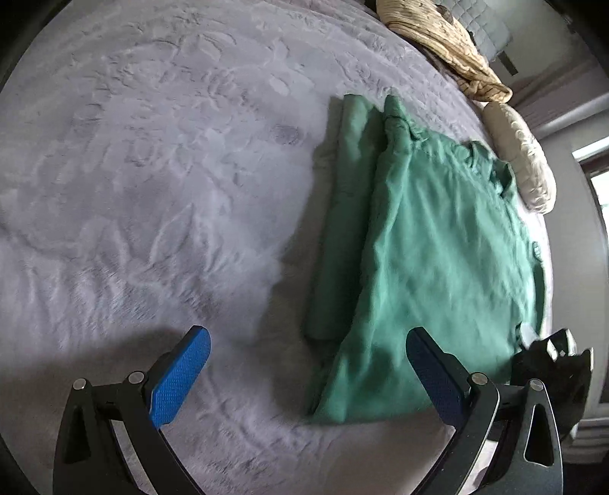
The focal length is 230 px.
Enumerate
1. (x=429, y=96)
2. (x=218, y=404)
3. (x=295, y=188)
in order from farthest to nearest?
(x=429, y=96) → (x=295, y=188) → (x=218, y=404)

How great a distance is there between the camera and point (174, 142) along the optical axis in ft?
0.416

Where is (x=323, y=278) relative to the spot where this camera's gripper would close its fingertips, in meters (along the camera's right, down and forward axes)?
(0.013, -0.022, 0.017)

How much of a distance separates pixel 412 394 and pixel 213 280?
15.2 cm

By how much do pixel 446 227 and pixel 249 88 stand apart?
21.2cm

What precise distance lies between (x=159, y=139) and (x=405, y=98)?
0.290 m

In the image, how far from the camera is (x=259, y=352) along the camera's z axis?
129 mm

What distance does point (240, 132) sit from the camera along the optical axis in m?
0.148

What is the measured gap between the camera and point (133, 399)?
0.162 ft

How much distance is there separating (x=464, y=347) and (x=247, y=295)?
200 millimetres

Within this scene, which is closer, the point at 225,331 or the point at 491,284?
the point at 225,331

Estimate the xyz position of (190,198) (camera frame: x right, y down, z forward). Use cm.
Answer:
(-6.9, -3.7, 12.8)

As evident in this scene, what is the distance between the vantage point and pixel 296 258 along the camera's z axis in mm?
149

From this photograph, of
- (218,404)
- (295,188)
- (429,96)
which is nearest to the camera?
(218,404)

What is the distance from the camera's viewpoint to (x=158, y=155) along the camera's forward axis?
121 mm

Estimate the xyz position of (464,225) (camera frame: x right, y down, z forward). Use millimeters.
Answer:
(164, -33, 193)

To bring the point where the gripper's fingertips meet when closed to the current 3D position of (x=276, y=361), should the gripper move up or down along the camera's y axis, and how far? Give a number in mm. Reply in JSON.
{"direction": "down", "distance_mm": 28}

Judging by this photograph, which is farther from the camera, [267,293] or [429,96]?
[429,96]

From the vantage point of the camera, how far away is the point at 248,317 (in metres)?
0.131

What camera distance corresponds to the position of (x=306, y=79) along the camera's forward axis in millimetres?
178

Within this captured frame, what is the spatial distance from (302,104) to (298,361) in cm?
20.1

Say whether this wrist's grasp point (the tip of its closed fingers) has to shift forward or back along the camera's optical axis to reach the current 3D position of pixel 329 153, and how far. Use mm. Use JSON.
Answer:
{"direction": "forward", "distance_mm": 43}

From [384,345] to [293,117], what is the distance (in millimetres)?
183

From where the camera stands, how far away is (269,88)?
162mm

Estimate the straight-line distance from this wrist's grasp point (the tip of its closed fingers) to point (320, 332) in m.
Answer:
0.019

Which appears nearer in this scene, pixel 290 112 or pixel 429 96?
pixel 290 112

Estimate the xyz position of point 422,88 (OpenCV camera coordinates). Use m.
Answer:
(0.189, -0.268, 0.258)
